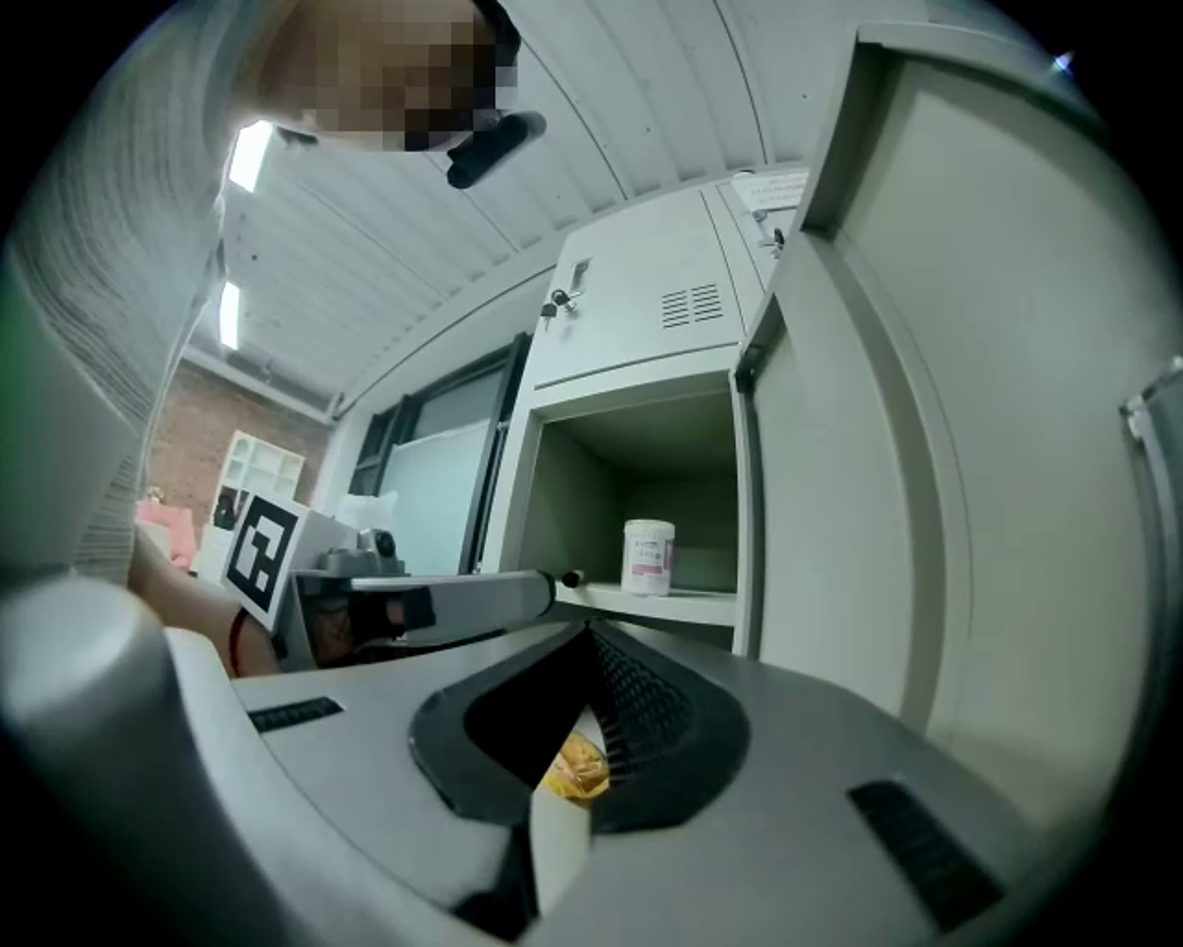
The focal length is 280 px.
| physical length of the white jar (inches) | 3.0 |
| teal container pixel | no teal container in view |
